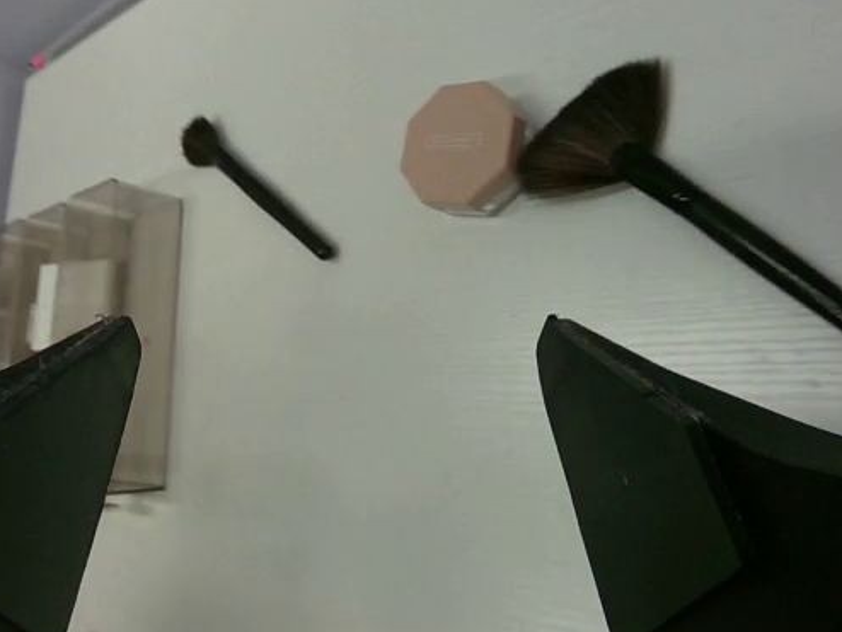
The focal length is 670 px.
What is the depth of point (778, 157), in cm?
25.9
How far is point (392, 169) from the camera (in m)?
0.393
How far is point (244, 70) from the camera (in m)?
0.515
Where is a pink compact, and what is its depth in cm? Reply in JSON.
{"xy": [462, 145], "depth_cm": 32.9}
